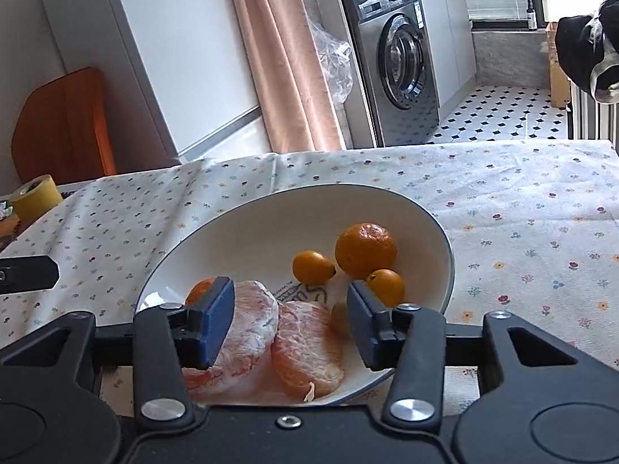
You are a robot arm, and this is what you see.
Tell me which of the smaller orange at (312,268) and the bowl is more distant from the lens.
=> The bowl
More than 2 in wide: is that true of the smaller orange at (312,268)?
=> No
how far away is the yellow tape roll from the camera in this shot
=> 21.5 in
